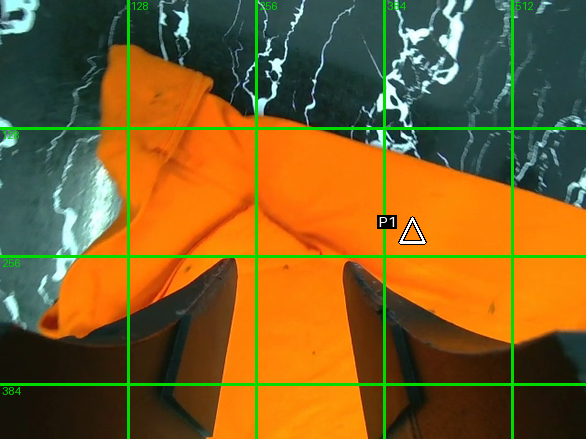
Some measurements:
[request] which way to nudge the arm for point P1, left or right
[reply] right
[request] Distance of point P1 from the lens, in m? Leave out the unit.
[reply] 0.298
